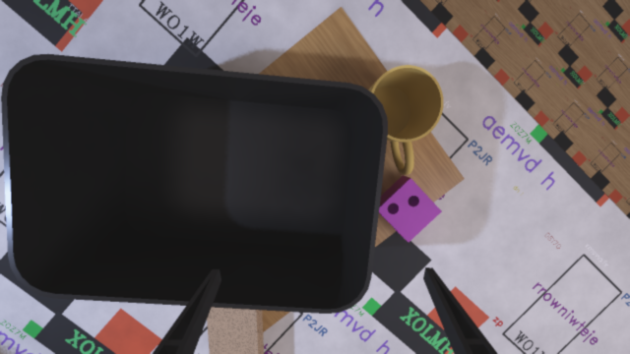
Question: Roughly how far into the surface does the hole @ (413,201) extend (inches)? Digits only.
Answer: 0.7

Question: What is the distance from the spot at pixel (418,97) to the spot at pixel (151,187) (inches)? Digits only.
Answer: 14.2

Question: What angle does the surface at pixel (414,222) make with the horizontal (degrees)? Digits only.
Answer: 0

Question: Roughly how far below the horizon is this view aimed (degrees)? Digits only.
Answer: 83

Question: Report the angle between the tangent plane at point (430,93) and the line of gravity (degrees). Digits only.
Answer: 2

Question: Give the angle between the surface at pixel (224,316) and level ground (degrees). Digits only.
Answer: 29

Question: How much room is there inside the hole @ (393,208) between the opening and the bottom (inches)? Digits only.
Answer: 0.7

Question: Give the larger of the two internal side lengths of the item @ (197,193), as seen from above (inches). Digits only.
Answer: 11.5

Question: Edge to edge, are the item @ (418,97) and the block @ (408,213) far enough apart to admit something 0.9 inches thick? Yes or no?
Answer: no

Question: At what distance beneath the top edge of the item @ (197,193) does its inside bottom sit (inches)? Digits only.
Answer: 5.8

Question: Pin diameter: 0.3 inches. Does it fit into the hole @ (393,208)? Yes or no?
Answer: yes

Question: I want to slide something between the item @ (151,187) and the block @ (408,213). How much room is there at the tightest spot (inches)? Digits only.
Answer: 1.3

